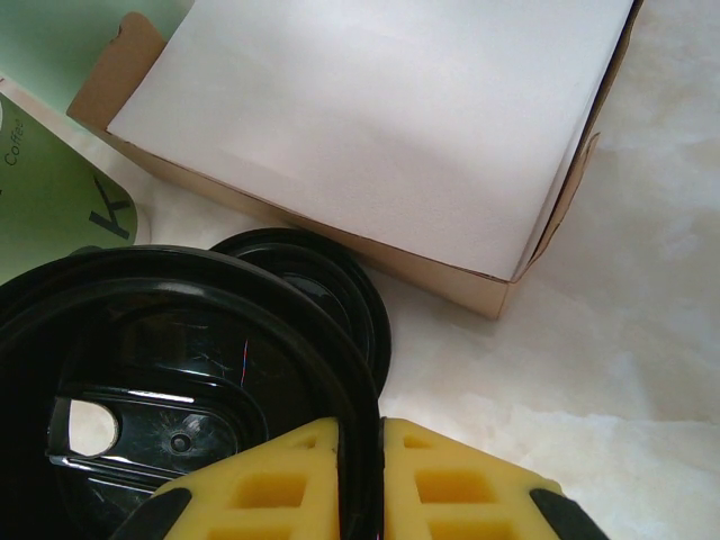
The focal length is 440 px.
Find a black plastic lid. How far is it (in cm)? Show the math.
Position in the image: (316, 264)
Edge pixels: (255, 229), (391, 346)
Apparent size = √((391 − 255)² + (346 − 229)²) = 179 px
Actual size ≈ 6.9 cm
Depth = focal length × actual size / apparent size = 440 × 6.9 / 179 = 17.0 cm
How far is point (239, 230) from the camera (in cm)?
22.7
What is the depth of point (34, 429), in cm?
9.7
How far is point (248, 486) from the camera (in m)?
0.069
